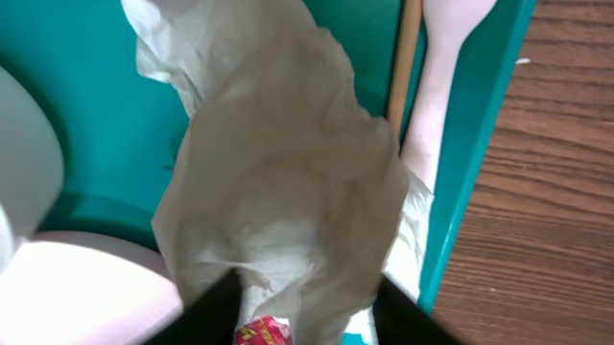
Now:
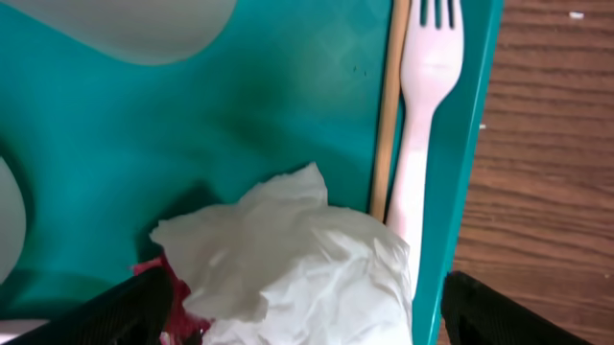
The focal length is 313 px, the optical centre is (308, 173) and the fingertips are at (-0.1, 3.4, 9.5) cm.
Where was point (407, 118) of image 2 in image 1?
[429, 47]
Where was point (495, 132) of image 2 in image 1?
[541, 67]
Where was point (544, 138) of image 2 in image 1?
[607, 75]
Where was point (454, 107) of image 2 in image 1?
[488, 34]
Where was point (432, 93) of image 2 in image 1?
[460, 19]
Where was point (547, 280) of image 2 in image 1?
[579, 234]
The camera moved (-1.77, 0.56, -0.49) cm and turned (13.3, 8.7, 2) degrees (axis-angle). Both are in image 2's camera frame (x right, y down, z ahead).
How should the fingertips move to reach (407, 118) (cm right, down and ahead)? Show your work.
In image 1: (429, 47)
Lens distortion: small
Without the rotation = (429, 47) rotated by (-13.3, -8.7, -2) degrees = (369, 126)
Parallax in x = 369 − 407 = -38 px
Pixels from centre = 369 − 308 = 61 px
Depth = (focal length × move right − pixels from centre × move ahead) / parallax = (313 × (-1.77) − 61 × (-0.49)) / (-38) = (-554.01 − (-29.89)) / (-38) = -524.12 / (-38) = 13.8 cm
Right of the camera = (x − centre x) × depth / focal length = (407 − 308) × 13.8 / 313 = 4.4 cm
Down from the camera = (y − centre y) × depth / focal length = (118 − 173) × 13.8 / 313 = -2.4 cm
From the fingertips = (right, down, depth) − fingertips = (4.4, -2.4, 13.8) − (-0.1, 3.4, 9.5) = (4.5, -5.8, 4.3) cm
Between the fingers? no
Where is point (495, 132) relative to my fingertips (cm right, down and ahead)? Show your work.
In image 1: (541, 67)
Lens distortion: small
Without the rotation = (541, 67) rotated by (-13.3, -8.7, -2) degrees = (463, 143)
Parallax in x = 463 − 495 = -32 px
Pixels from centre = 463 − 308 = 155 px
Depth = (focal length × move right − pixels from centre × move ahead) / parallax = (313 × (-1.77) − 155 × (-0.49)) / (-32) = (-554.01 − (-75.95)) / (-32) = -478.06 / (-32) = 14.9 cm
Right of the camera = (x − centre x) × depth / focal length = (495 − 308) × 14.9 / 313 = 8.9 cm
Down from the camera = (y − centre y) × depth / focal length = (132 − 173) × 14.9 / 313 = -2.0 cm
From the fingertips = (right, down, depth) − fingertips = (8.9, -2.0, 14.9) − (-0.1, 3.4, 9.5) = (9.0, -5.4, 5.4) cm
Between the fingers? no
